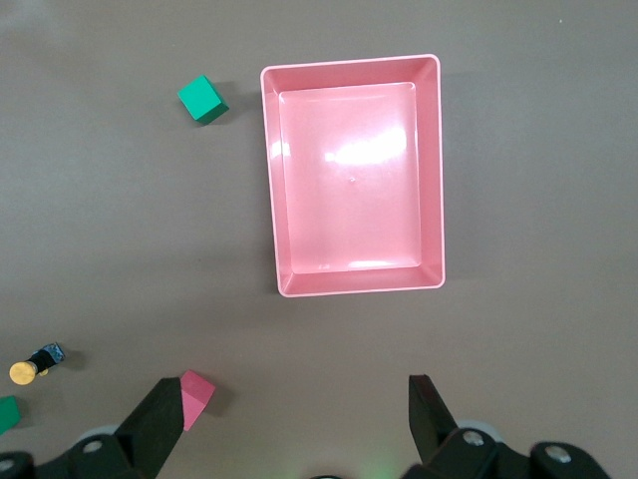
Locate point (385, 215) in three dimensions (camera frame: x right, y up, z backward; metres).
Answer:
(0.105, 0.043, -0.635)

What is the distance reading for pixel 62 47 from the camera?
0.602 meters

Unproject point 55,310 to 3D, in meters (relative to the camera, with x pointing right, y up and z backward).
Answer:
(-0.469, -0.123, -0.673)

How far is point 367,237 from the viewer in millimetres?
642

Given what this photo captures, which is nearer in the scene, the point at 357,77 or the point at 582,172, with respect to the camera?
the point at 357,77

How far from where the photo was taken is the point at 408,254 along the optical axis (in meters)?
0.645

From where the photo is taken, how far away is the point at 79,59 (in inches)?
23.80

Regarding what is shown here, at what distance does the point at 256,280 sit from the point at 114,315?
10.32 inches

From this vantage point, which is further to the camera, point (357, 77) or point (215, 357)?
point (215, 357)

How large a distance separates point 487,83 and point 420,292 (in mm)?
350

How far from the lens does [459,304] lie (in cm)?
65.4

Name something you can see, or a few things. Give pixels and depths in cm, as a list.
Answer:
- button (35, 362): 62.1 cm

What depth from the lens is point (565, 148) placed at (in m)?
0.609

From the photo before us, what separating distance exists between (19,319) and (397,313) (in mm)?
665

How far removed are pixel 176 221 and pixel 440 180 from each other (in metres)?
0.424

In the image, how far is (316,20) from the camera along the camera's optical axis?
0.588 m

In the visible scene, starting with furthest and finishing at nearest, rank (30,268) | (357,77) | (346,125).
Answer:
(30,268) → (346,125) → (357,77)

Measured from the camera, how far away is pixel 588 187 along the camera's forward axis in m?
0.617
